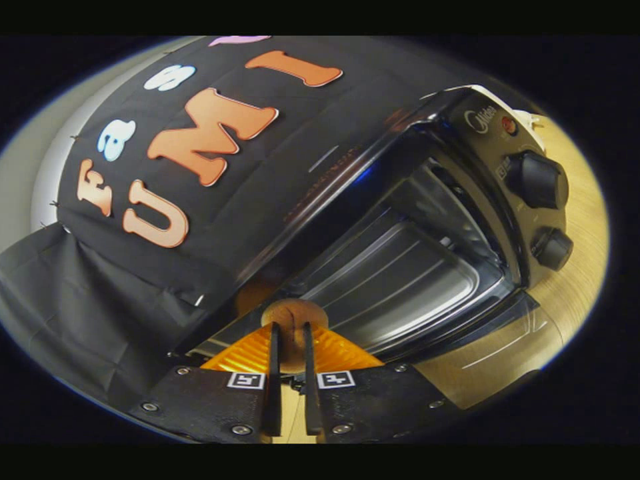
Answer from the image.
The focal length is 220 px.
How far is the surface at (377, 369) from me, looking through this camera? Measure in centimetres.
Approximately 7.3 cm

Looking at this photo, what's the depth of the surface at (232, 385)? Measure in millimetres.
Approximately 59 mm

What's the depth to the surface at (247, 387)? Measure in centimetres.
Approximately 5.9 cm

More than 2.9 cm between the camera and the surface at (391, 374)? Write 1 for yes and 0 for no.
1

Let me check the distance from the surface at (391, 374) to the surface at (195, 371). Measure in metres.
Approximately 0.081 m

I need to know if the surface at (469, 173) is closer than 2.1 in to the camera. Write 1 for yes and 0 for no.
0

